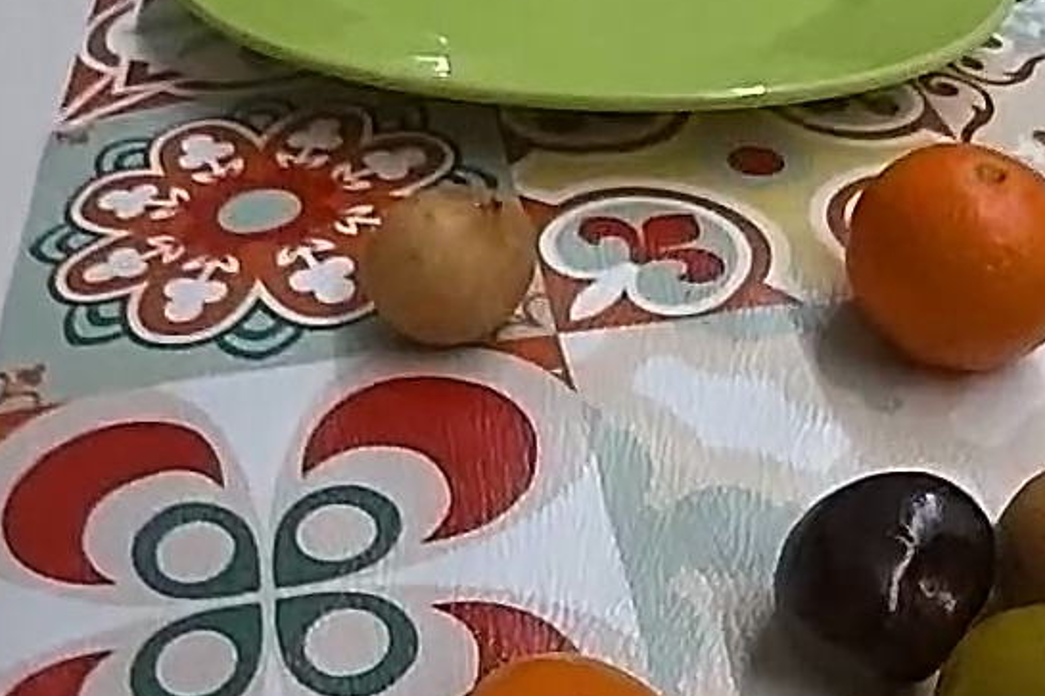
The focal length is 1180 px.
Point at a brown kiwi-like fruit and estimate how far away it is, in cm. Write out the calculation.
Location: (445, 271)
Opposite edges: (357, 265), (535, 265)
Span in pixels = 535 − 357 = 178 px
Actual span ≈ 2.8 cm
Depth = focal length × actual span / span in pixels = 1180 × 2.8 / 178 = 18.6 cm
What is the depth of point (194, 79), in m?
0.251
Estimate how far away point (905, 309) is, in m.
0.179
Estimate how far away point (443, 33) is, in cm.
24.7
